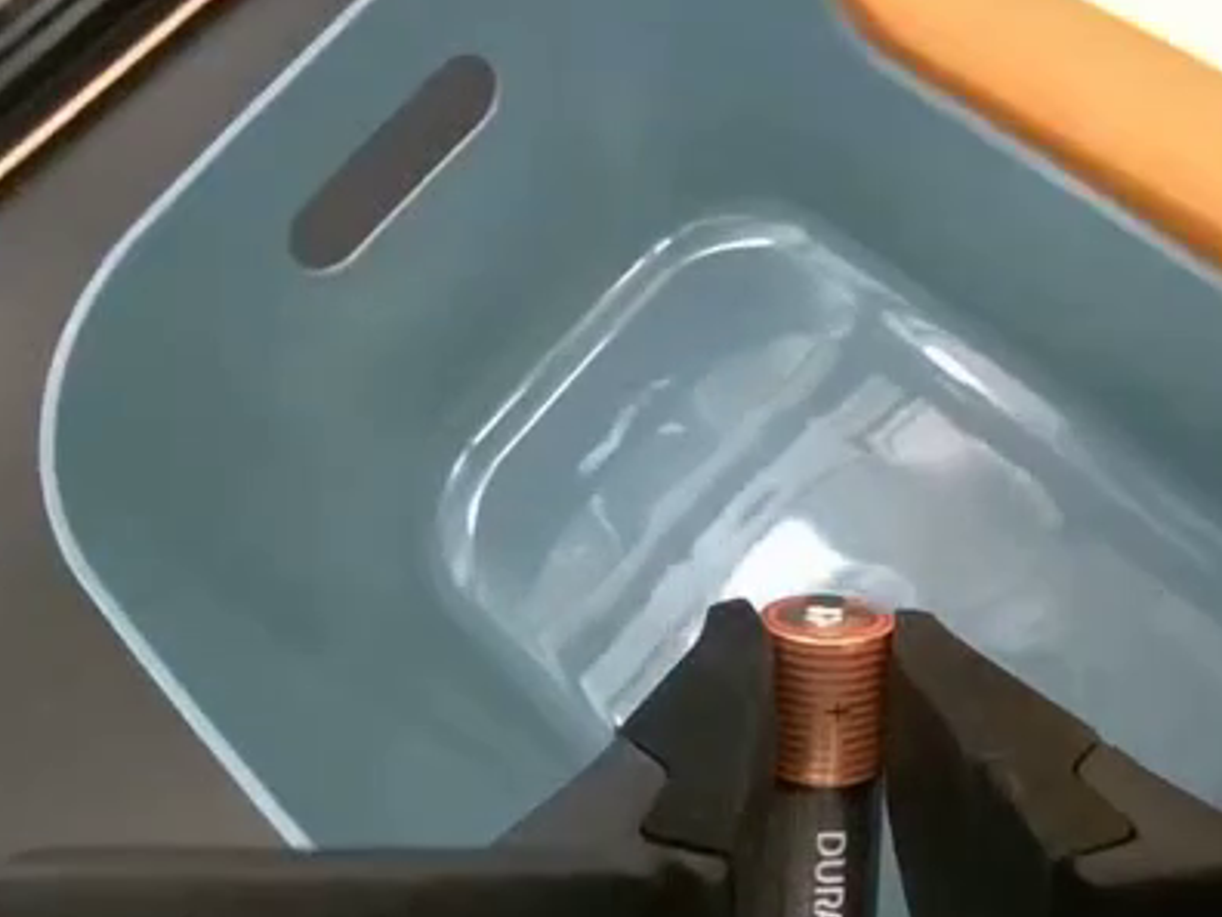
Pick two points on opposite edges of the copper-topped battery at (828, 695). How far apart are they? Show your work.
Physical span ≈ 1.9 cm
Edge pixels: (828, 597), (828, 785)
Span in pixels = 785 - 597 = 188 px
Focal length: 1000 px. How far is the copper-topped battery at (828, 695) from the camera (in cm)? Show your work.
Depth = focal length · physical span / span in pixels = 1000 · 1.9 / 188 = 10.1 cm
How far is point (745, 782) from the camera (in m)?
0.069
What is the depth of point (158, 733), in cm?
29.7
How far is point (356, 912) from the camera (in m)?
0.035
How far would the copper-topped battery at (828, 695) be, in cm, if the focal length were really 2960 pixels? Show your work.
Depth = focal length · physical span / span in pixels = 2960 · 1.9 / 188 = 29.9 cm
